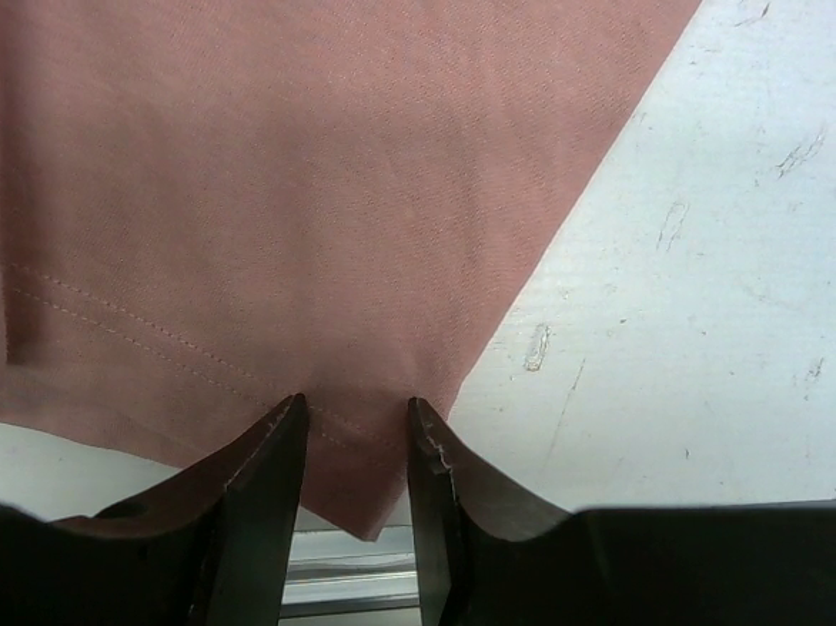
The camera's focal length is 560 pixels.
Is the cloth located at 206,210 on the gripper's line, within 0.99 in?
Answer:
nope
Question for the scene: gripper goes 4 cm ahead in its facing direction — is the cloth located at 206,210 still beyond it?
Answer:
nope
